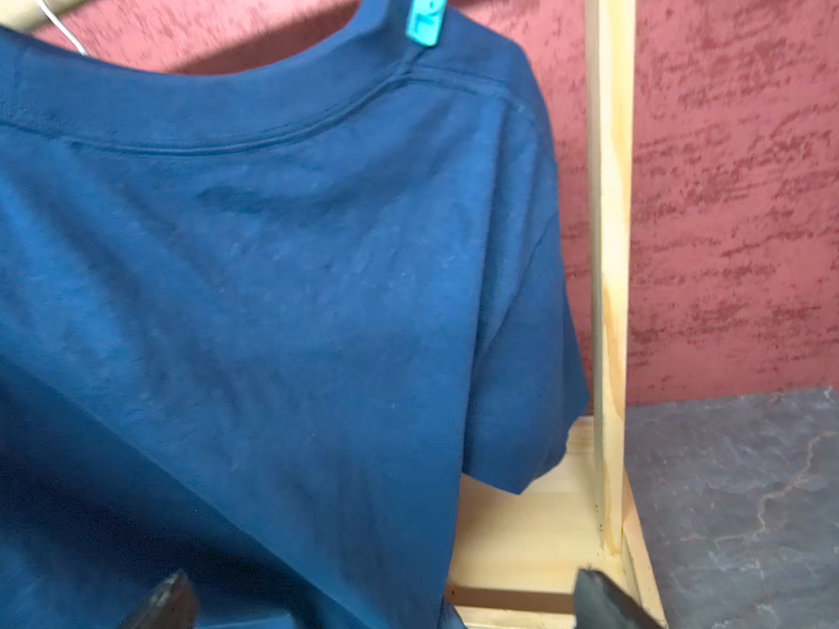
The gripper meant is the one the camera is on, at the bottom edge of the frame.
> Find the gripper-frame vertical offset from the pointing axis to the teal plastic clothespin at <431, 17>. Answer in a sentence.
The gripper's vertical error to the teal plastic clothespin at <431, 17>, expressed in its own frame, is 128 millimeters up.
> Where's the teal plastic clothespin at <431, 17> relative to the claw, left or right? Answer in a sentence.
The side of the gripper that the teal plastic clothespin at <431, 17> is on is the right.
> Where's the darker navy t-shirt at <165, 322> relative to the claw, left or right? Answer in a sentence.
The side of the gripper that the darker navy t-shirt at <165, 322> is on is the left.
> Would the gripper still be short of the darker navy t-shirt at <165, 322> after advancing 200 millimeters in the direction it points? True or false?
false
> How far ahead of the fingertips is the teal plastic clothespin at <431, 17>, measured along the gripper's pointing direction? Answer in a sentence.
Along the gripper's pointing direction, the teal plastic clothespin at <431, 17> lies ahead of the fingertips by 182 millimeters.
